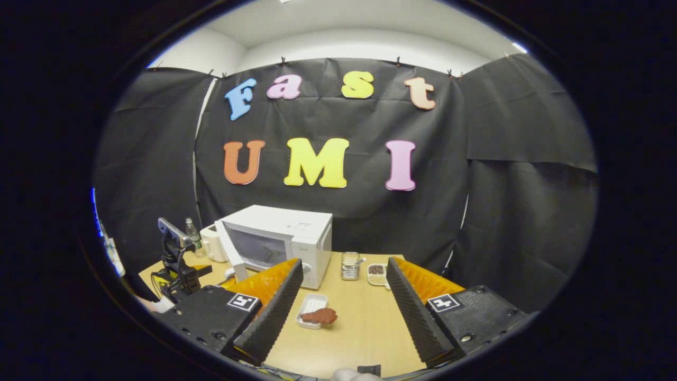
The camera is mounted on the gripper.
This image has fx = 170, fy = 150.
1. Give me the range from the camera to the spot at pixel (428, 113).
778mm
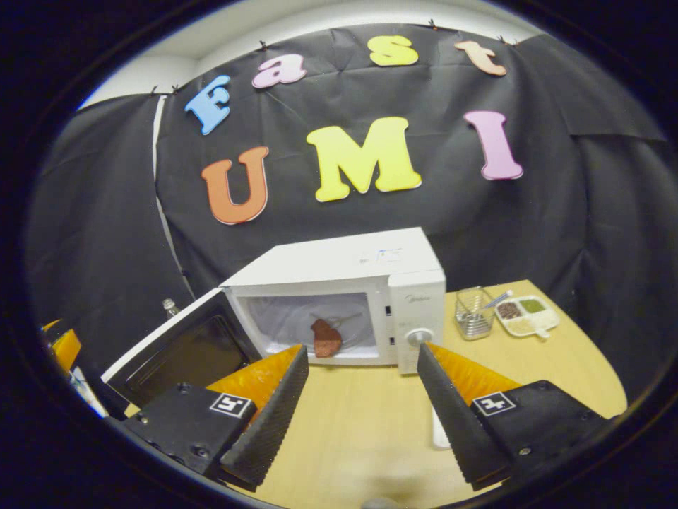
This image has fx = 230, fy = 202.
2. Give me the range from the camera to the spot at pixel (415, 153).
654mm
